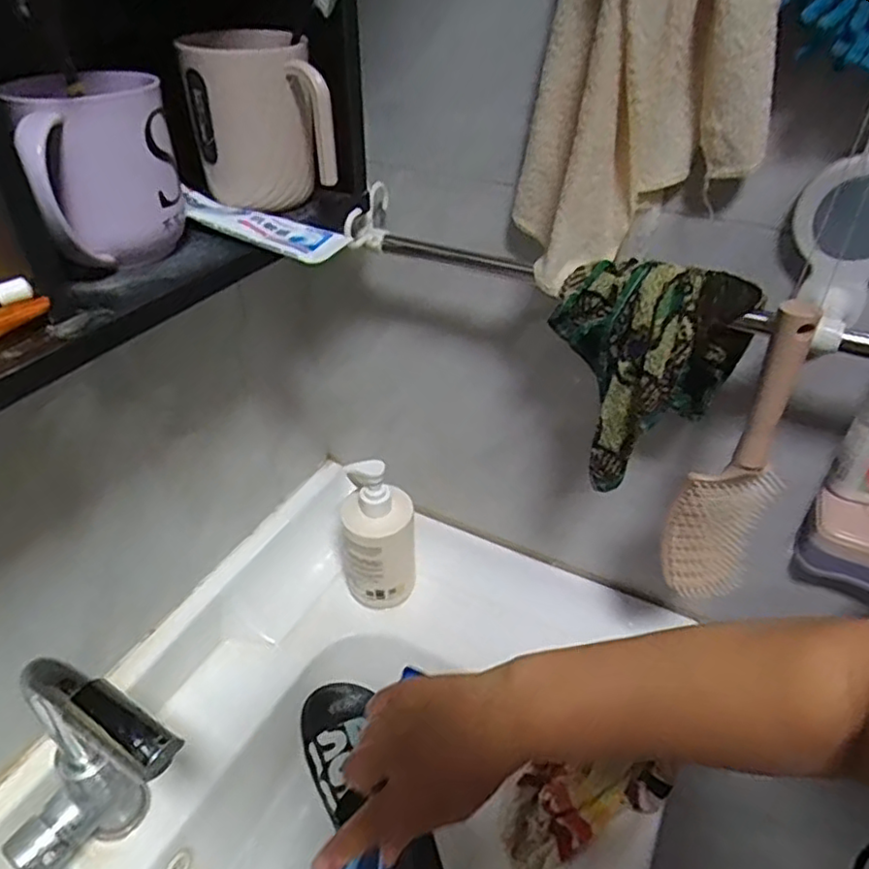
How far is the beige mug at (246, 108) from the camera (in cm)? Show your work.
Opposite edges: (256, 29), (256, 210)
Physical size ≈ 12.4 cm
Size in pixels = 210 - 29 = 181 px
Focal length ≈ 640 px
Distance = focal length * physical size / size in pixels = 640 * 12.4 / 181 = 43.8 cm
